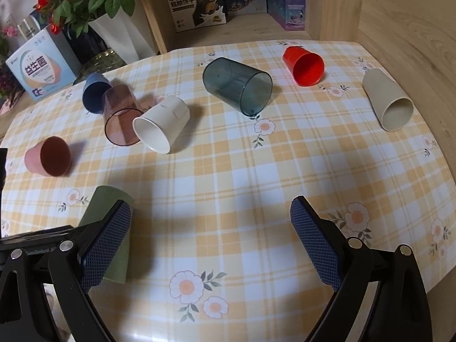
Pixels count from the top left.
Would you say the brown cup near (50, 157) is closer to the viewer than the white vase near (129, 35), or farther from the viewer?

Closer.

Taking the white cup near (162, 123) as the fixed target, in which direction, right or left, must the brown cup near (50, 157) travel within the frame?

Right.

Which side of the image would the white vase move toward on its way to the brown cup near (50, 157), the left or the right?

Left.

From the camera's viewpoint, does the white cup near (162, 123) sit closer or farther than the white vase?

Closer.

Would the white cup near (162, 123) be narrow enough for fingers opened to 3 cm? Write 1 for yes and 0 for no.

0

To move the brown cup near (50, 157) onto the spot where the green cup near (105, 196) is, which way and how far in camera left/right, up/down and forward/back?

Right: 16.1 cm, down: 3.9 cm and back: 7.1 cm.

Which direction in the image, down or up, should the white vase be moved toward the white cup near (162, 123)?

Down.

